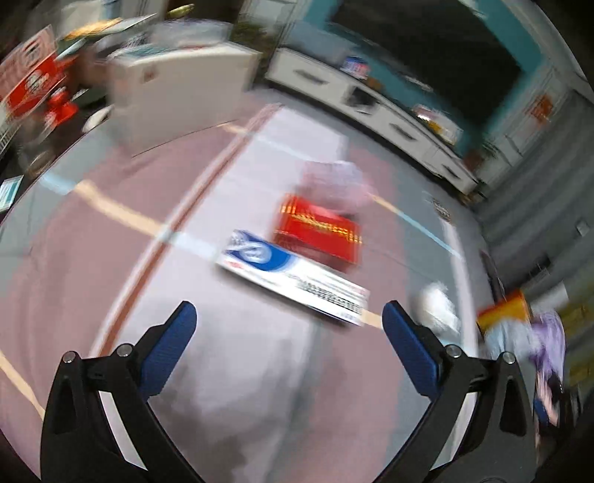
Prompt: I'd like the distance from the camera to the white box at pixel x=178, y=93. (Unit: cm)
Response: Estimated at 19.9 cm.

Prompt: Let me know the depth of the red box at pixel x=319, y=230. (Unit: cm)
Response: The depth is 23.1 cm.

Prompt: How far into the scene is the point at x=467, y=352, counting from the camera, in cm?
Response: Somewhere near 25.4 cm.

